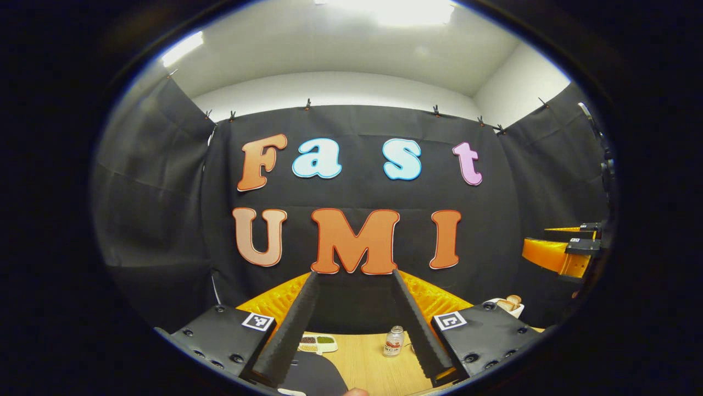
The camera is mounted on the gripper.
Q: Could you estimate how far the spot at pixel (282, 306) is from the camera (millimetres)?
A: Depth: 88 mm.
Q: How long would a straight line from the spot at pixel (381, 254) to the spot at pixel (443, 299) be (millimetres)?
A: My estimate is 580 mm.
Q: Which is nearest the camera out of the spot at pixel (494, 250) and the spot at pixel (443, 299)?
A: The spot at pixel (443, 299) is closest.
Q: Is the spot at pixel (322, 236) at less than 1000 mm from the camera?
A: yes
Q: Could you estimate how far the spot at pixel (381, 254) is from the camera (millimetres)?
A: Depth: 643 mm.
Q: Depth of the spot at pixel (280, 247) from the viewer (millimetres)?
A: That's 694 mm.
Q: camera to the spot at pixel (210, 198) distance pls
In millimetres, please.
A: Maybe 752 mm.
